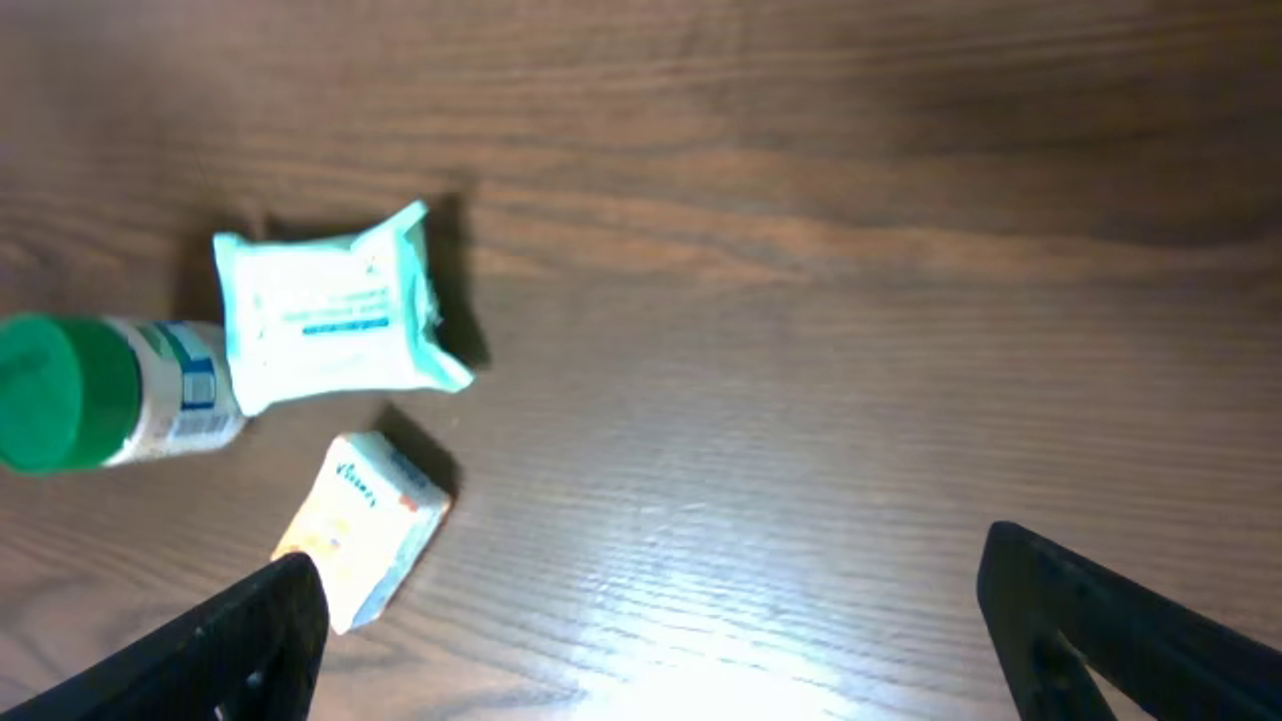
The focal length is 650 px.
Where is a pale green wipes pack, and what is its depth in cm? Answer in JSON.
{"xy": [327, 299], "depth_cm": 28.0}
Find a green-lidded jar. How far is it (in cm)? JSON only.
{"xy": [117, 397], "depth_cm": 26.3}
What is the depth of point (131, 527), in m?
0.361
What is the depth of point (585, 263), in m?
0.274
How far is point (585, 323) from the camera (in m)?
0.275
